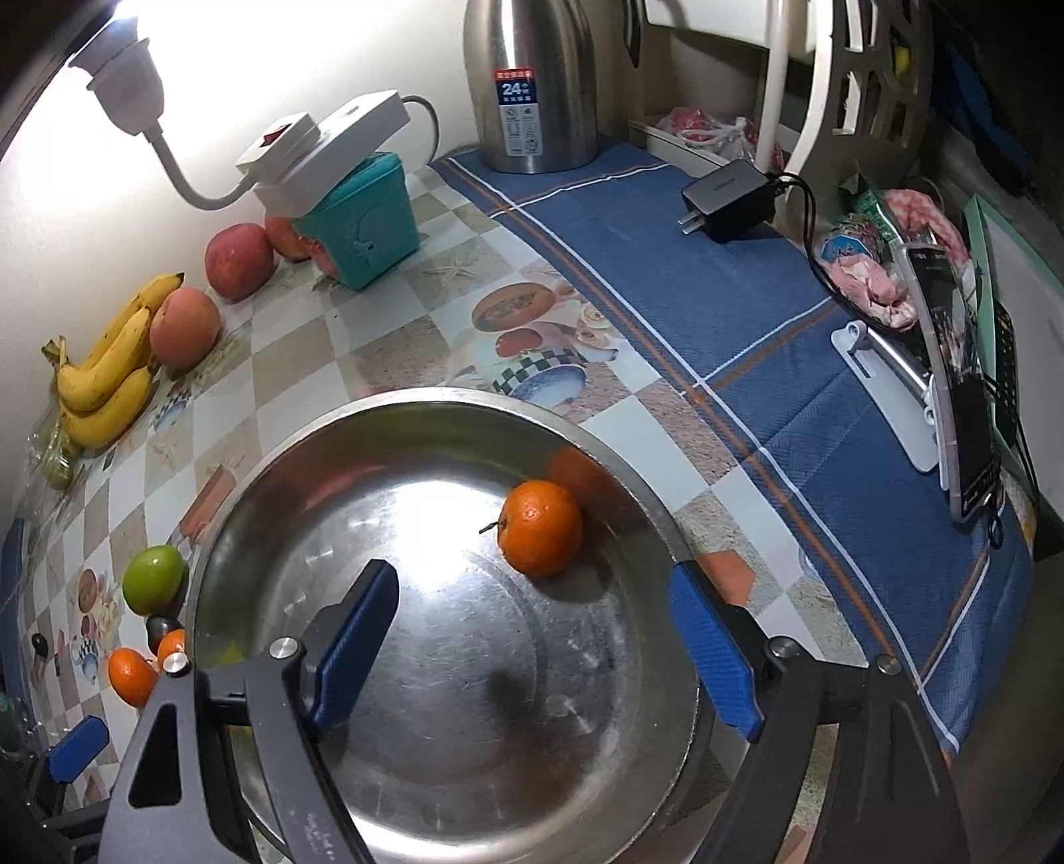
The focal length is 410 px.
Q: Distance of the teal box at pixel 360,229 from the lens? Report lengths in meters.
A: roughly 0.231 m
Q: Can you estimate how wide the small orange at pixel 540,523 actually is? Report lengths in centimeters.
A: roughly 3.2 cm
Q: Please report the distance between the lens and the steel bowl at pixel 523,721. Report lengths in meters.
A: roughly 0.142 m
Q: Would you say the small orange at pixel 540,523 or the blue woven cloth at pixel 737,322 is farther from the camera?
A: the blue woven cloth
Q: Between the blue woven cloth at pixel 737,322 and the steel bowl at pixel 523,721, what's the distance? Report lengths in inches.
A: roughly 9.7 in
